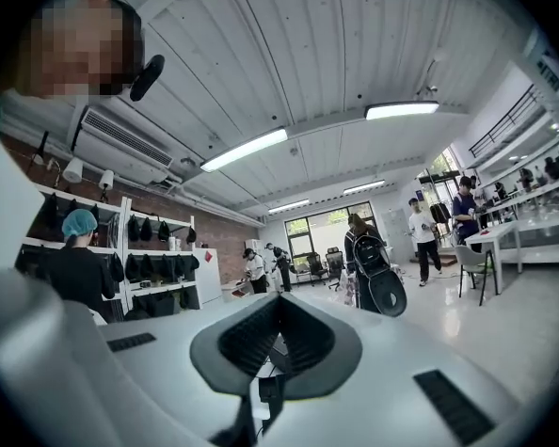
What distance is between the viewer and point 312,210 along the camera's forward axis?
5.64 metres

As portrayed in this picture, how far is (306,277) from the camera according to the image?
5439 millimetres

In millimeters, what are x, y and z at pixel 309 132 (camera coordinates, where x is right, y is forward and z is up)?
(417, 1789, 1291)

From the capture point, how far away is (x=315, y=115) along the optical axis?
69.19 inches

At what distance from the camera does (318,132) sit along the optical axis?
2108 mm

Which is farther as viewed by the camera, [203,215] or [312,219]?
[312,219]

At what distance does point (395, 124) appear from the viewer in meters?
1.87

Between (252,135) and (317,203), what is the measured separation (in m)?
4.16

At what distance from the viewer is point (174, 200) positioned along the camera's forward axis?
2.59m

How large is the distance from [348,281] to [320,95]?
247.8 centimetres

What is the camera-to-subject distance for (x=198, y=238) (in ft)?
10.00

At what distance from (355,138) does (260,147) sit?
189.9 cm

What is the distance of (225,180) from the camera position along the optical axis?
3030 millimetres

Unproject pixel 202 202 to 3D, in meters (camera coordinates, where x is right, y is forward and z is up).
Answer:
(-1.715, 2.943, 0.466)

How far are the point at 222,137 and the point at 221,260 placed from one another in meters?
3.00

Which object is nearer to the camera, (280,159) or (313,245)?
(280,159)

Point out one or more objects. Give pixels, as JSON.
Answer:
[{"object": "white panelled ceiling", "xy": [335, 55]}]

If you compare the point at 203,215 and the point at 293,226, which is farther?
the point at 293,226
